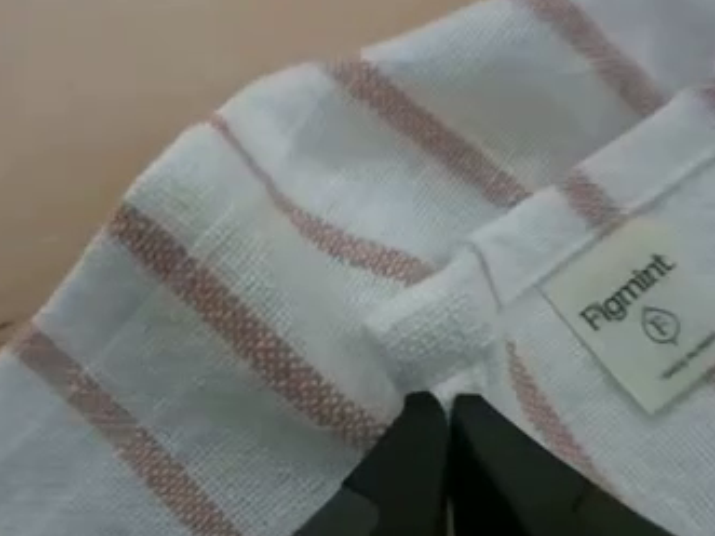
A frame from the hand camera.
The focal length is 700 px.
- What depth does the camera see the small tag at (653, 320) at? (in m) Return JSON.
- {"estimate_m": 0.143}
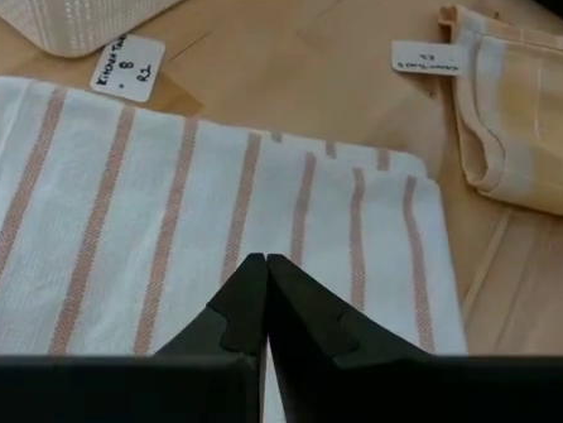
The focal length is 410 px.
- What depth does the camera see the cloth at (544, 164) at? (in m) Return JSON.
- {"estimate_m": 0.253}
